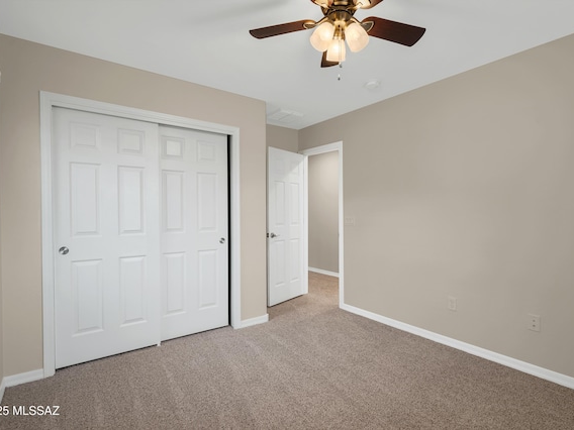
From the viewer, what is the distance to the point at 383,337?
308cm

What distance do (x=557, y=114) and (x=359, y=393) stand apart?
8.21 feet

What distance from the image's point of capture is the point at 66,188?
2.53 m

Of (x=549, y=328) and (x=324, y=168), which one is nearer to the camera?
(x=549, y=328)

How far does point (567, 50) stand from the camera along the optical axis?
2.19 meters

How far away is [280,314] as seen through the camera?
379 cm

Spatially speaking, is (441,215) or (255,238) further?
(255,238)

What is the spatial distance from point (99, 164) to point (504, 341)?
12.1ft

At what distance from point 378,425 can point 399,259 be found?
72.1 inches

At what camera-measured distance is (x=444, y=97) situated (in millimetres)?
2924

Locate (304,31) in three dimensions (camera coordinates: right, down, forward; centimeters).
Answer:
(13, -129, 218)

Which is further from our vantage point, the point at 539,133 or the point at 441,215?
the point at 441,215

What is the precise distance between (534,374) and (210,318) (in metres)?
2.88

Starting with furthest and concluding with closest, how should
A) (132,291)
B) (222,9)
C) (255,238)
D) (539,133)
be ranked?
(255,238) → (132,291) → (539,133) → (222,9)

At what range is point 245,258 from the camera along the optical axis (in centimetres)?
342

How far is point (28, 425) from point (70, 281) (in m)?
1.00

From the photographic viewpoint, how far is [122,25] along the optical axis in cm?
215

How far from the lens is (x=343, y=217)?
401cm

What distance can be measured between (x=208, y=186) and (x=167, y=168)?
1.45ft

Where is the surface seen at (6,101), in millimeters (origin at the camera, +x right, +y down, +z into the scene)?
(-2005, -814, 2285)

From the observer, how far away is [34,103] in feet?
7.80

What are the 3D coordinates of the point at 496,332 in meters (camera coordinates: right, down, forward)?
(1.78, 1.00, 2.58)

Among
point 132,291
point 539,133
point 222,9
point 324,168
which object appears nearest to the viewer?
point 222,9
